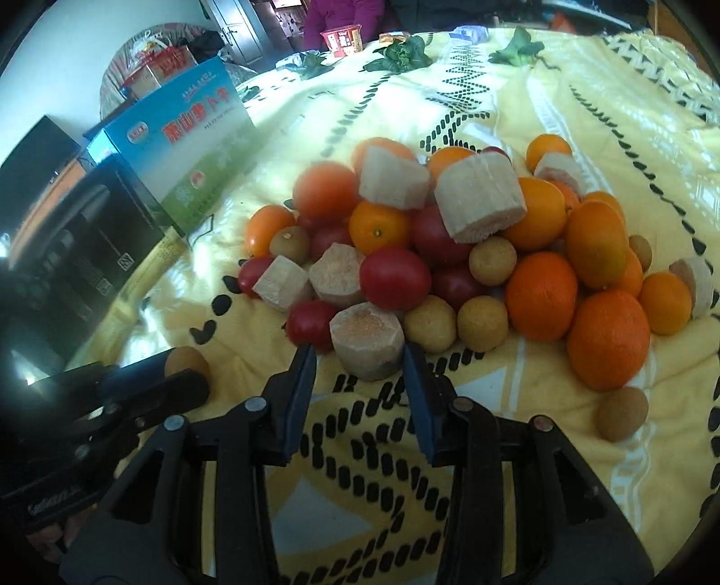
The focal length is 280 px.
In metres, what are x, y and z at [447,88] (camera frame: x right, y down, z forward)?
(0.126, -0.269, 0.291)

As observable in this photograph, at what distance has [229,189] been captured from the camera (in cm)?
25.9

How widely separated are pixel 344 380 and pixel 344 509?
2.28 inches

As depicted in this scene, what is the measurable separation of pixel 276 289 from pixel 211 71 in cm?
28.4

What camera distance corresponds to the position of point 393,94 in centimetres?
27.9

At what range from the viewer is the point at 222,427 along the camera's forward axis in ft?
0.205

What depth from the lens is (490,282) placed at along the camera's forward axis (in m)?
0.106

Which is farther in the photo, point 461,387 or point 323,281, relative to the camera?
point 323,281

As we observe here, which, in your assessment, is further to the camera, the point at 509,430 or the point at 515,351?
the point at 515,351

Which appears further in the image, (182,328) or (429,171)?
(182,328)

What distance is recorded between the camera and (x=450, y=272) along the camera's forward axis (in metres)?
0.117

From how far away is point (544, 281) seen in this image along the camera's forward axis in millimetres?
89

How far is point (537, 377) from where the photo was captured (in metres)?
0.095

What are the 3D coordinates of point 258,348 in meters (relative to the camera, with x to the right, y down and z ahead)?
(-0.052, 0.033, 0.140)

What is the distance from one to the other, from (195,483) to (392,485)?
0.068 m

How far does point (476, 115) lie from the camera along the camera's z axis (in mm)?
193
